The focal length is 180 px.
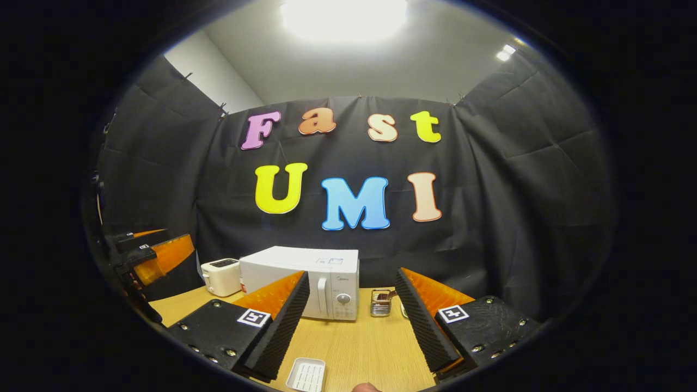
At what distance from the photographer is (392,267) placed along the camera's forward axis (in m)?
0.843

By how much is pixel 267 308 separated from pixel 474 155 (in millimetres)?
1189

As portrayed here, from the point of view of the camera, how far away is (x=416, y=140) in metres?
0.972

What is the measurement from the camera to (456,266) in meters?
0.799

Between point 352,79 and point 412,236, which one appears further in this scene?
point 352,79

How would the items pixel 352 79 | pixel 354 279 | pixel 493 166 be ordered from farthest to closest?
pixel 352 79 → pixel 493 166 → pixel 354 279

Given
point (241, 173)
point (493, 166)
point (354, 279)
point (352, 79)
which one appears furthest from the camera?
point (352, 79)

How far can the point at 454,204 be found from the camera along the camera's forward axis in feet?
2.907

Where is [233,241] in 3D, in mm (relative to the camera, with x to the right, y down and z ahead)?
(-695, 284, 840)

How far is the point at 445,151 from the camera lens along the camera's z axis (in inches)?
37.30

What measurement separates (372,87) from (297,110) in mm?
1601

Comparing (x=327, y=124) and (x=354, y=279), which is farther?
(x=327, y=124)

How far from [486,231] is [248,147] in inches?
60.58

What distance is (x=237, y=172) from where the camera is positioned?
35.99 inches

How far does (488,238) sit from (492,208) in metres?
0.186

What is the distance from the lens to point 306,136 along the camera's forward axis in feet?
3.173

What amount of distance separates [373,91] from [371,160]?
1.877 m

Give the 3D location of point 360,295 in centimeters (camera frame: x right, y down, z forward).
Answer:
(4.2, 49.0, 67.2)

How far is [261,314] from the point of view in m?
0.064

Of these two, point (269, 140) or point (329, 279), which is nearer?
point (329, 279)

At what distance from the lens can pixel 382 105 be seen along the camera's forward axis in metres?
1.025

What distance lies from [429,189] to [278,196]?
0.837 meters

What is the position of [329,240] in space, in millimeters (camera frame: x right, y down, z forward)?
(-111, 243, 869)
